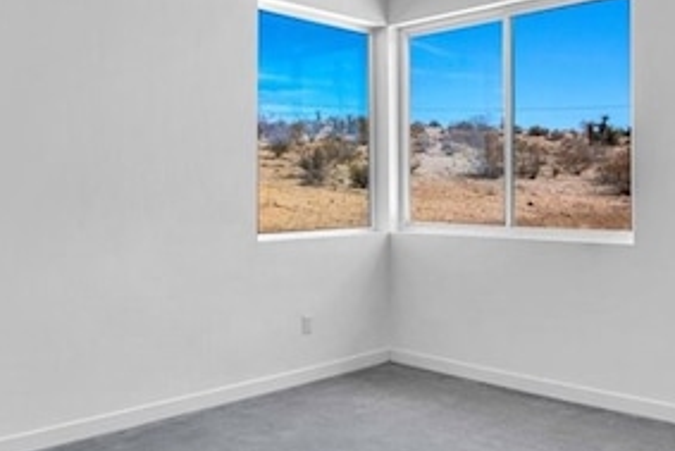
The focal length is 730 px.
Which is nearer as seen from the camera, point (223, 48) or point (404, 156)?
point (223, 48)

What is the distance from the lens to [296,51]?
4.72 m

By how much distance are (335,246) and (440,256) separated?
2.29ft

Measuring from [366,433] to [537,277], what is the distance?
1428 millimetres

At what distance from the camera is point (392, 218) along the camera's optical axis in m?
5.17

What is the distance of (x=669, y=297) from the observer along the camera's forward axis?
3.79m

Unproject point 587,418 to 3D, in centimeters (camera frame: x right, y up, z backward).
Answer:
(131, -100, -385)

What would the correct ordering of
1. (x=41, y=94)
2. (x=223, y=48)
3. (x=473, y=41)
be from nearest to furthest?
(x=41, y=94) < (x=223, y=48) < (x=473, y=41)

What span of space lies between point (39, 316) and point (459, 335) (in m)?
2.54

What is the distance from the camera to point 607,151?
13.7 ft

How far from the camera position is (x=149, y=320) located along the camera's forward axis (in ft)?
12.5

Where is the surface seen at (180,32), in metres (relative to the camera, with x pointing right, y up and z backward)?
(-0.84, 1.03, -3.89)

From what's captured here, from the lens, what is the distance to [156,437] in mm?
3563

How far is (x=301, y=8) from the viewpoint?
458 cm

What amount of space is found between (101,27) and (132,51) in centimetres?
19

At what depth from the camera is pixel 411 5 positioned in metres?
4.96

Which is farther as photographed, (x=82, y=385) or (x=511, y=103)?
(x=511, y=103)

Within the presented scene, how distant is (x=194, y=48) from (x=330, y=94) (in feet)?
3.99

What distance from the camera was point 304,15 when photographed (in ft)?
15.5

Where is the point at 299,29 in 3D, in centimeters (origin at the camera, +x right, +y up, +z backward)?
(-24, 128, -473)

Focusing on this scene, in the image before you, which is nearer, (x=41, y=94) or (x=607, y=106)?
(x=41, y=94)

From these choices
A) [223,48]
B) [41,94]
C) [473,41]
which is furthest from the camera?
[473,41]

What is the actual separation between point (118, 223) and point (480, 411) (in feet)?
7.02
